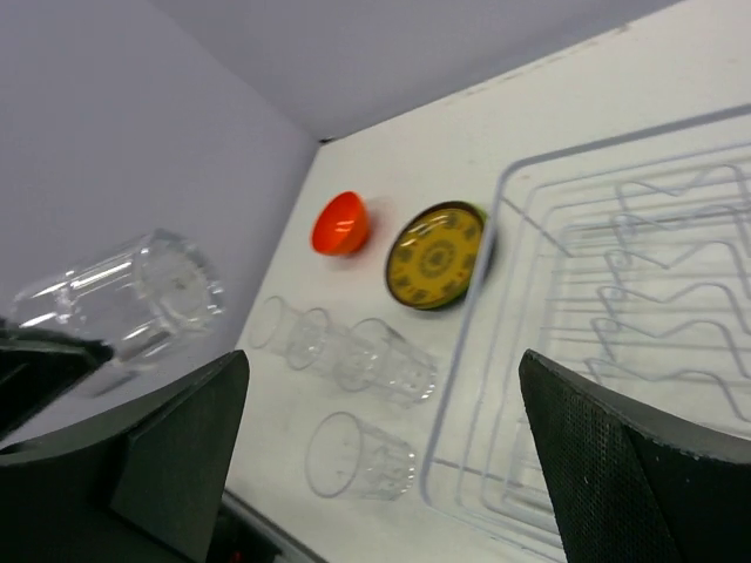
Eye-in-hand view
I need to line up with the dish rack seen at (618, 233). How far sideways? Reply in plain English. It's 22.8 centimeters right.
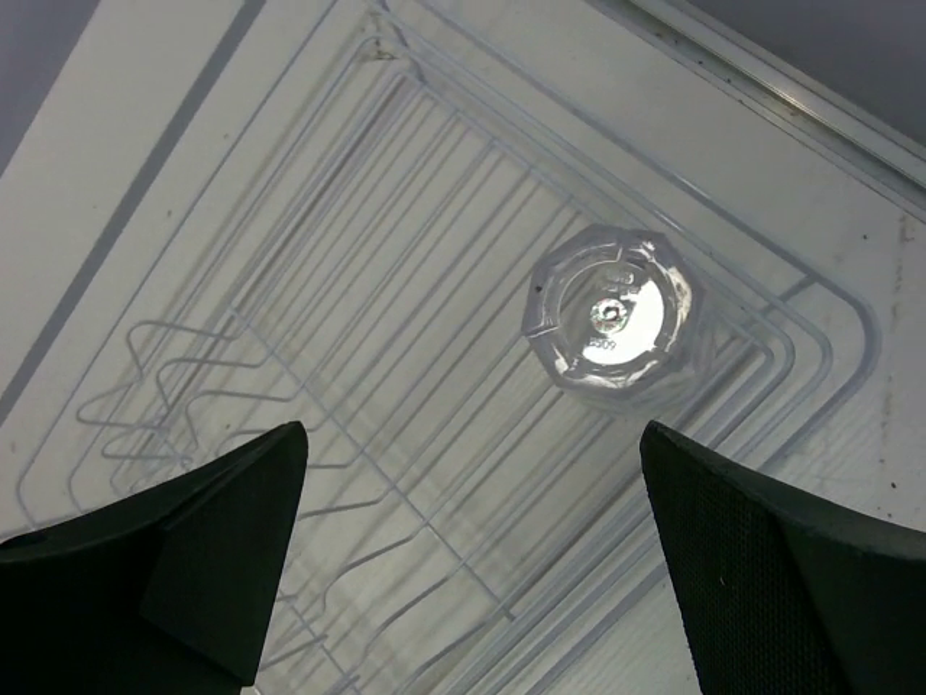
I need to line up with the dish rack seen at (473, 513). How far sideways? Reply in plain English. It's 0.1 centimeters right.
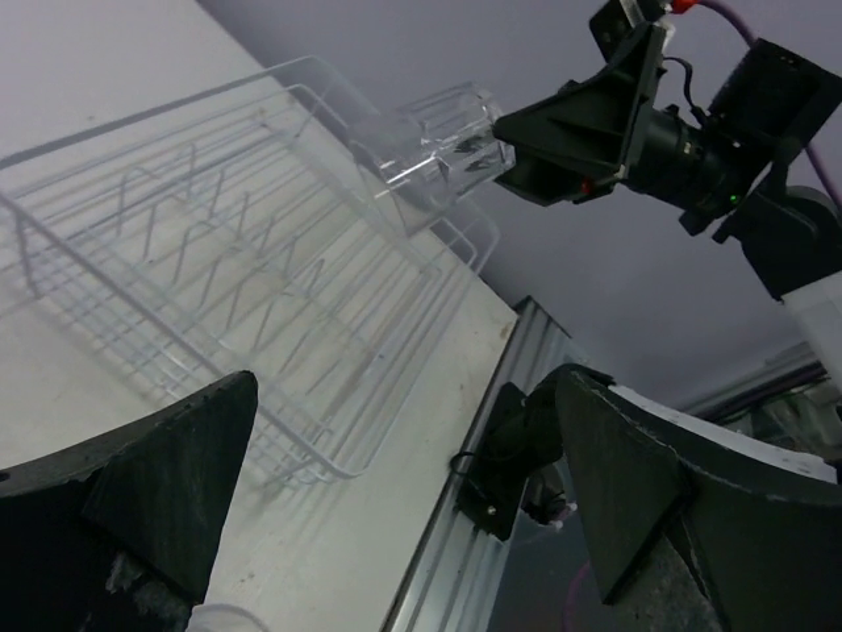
I need to line up with the dish rack seen at (203, 233). How far sideways? Reply in plain English. It's 21.6 centimeters left.
